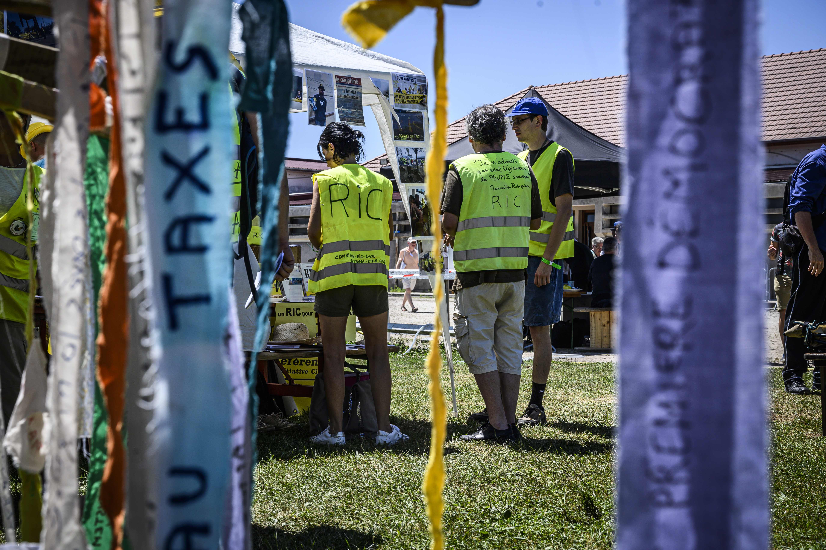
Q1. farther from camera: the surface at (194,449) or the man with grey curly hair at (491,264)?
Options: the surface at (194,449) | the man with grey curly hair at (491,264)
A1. the man with grey curly hair at (491,264)

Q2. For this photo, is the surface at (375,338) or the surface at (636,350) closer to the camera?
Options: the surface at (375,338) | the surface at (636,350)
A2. the surface at (636,350)

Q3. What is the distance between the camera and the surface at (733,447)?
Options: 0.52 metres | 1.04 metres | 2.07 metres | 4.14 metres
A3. 2.07 metres

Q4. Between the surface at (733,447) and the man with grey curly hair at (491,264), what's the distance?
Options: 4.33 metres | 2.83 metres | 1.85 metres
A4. 2.83 metres

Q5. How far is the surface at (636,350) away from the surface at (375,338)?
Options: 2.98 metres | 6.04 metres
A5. 2.98 metres

